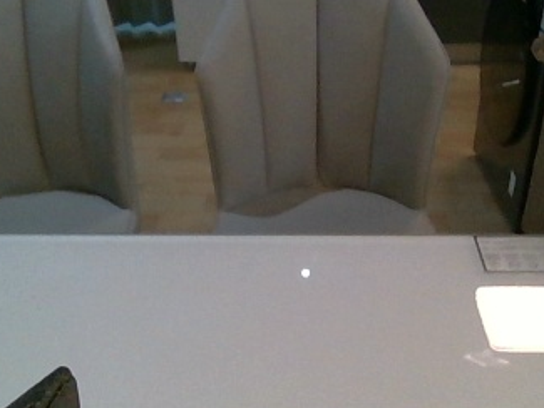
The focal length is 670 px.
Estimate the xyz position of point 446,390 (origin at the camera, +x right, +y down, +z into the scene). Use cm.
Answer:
(15.7, 16.9, 58.8)

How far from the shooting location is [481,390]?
1.924 ft

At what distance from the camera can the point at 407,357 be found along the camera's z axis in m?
0.63

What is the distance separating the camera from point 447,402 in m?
0.57

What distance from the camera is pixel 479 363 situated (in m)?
0.62

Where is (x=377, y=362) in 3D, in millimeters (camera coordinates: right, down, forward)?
(100, 151, 625)

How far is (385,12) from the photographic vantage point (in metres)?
1.13

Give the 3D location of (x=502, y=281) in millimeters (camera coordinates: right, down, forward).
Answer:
(257, 87, 730)

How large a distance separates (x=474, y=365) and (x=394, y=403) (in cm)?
9.6

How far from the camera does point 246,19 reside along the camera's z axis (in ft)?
3.76

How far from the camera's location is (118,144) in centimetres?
123.8

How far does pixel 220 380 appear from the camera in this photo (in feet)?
2.00

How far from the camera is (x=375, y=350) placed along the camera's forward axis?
639mm
